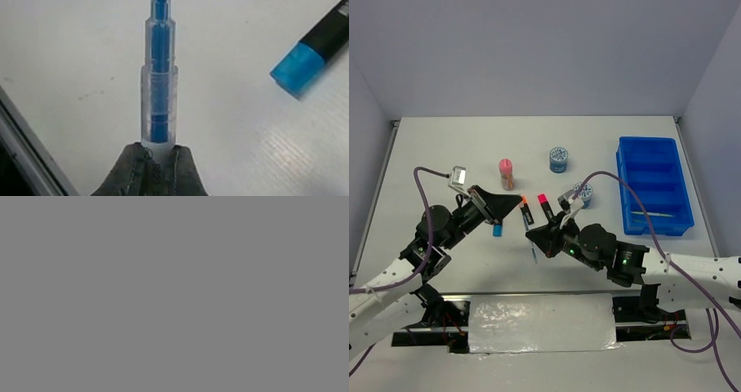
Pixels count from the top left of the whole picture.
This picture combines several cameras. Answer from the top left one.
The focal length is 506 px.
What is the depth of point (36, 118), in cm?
48.3
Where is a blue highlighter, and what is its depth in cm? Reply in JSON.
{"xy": [332, 36], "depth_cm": 36.0}
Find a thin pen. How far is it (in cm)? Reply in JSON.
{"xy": [161, 65], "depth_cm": 13.2}
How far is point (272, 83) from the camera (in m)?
0.381
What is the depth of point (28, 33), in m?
0.549
